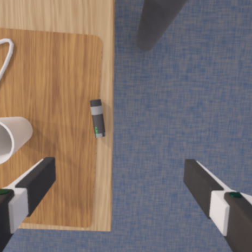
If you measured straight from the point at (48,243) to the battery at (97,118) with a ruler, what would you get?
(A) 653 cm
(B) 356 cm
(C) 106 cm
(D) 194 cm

(C)

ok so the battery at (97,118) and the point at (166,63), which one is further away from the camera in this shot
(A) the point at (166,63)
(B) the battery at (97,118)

(A)

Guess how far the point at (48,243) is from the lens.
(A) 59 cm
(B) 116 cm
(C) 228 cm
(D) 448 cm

(B)

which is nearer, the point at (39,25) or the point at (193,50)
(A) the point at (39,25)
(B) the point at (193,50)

(A)

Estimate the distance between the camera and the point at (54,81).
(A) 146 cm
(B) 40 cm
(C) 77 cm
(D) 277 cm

(B)

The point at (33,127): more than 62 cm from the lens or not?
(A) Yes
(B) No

(B)

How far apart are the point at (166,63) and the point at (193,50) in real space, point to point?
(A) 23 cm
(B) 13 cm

(B)

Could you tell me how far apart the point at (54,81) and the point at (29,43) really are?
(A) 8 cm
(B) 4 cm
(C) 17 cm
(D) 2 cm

(A)

